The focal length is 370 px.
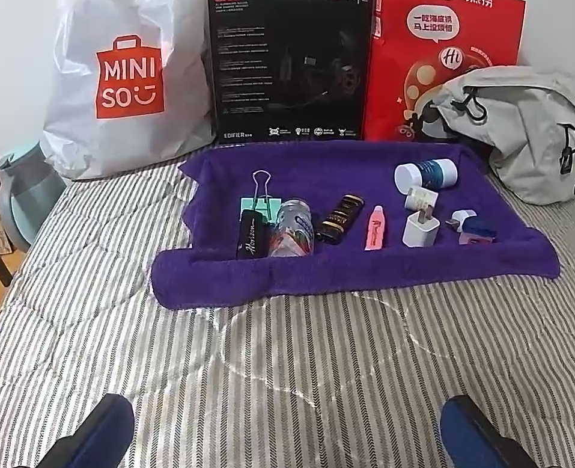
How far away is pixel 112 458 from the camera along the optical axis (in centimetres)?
7.9

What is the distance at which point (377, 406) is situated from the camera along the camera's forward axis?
229 millimetres

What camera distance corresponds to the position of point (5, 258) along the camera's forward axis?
1.881 feet

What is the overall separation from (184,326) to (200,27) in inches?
14.18

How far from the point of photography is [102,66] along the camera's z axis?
378mm

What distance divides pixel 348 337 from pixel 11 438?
0.945 feet

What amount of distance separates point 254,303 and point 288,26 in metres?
0.35

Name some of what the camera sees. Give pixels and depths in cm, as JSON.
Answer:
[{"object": "binder clip", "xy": [261, 200], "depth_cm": 37.8}, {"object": "pink tube", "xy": [376, 230], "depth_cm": 35.3}, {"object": "white charger", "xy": [420, 230], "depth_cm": 33.3}, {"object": "purple towel", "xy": [354, 266], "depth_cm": 29.6}, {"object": "striped bed", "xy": [294, 416], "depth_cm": 22.5}]

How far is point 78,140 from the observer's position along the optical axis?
1.404 ft

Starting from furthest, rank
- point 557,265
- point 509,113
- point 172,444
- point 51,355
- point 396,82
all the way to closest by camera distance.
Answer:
point 396,82 → point 509,113 → point 557,265 → point 51,355 → point 172,444

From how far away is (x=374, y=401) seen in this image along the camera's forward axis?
232mm

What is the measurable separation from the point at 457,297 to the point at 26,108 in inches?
29.00

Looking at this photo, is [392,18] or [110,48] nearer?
[110,48]

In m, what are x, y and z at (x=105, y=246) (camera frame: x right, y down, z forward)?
(-0.197, 0.008, 0.367)

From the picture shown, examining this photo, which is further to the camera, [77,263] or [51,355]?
[77,263]

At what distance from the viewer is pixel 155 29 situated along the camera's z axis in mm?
375

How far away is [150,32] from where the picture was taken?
372mm

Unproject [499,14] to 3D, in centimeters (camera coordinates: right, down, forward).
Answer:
(29.7, -33.0, 39.7)
